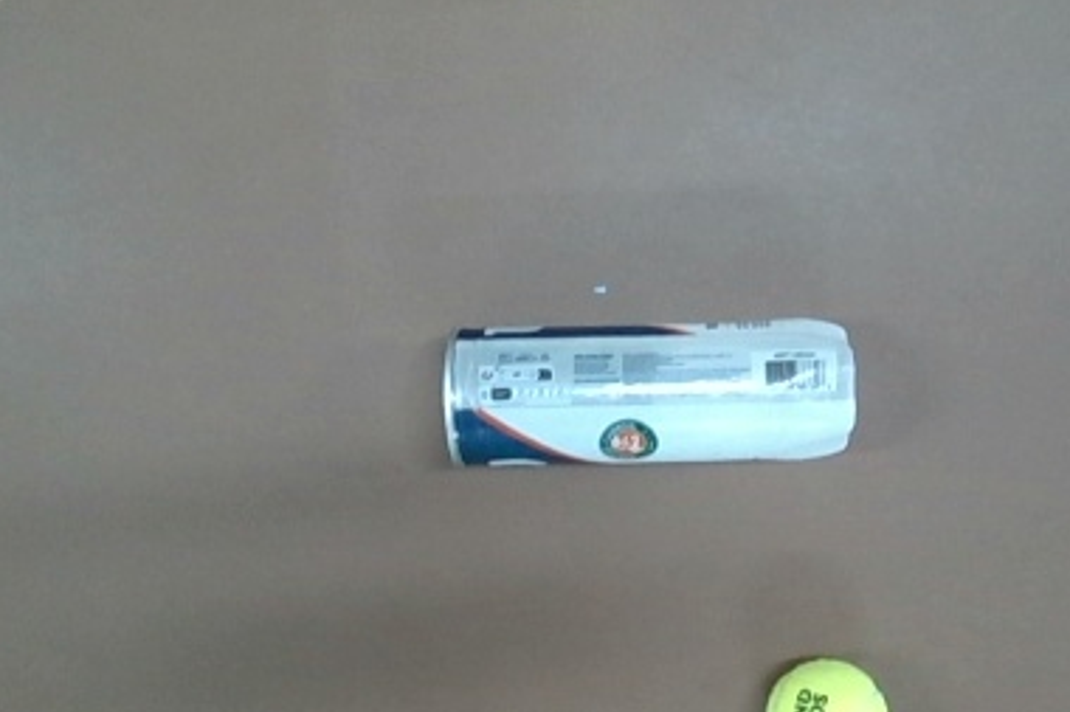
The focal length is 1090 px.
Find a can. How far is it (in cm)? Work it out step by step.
Location: (651, 389)
Edges: (446, 397), (854, 388)
Size in the image = sqrt((854 - 446)^2 + (397 - 388)^2) = 408 px
Actual size ≈ 20.8 cm
Depth = focal length * actual size / size in the image = 1090 * 20.8 / 408 = 55.6 cm
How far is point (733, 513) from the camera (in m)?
0.64
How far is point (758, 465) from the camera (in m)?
0.63
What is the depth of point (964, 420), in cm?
63.0
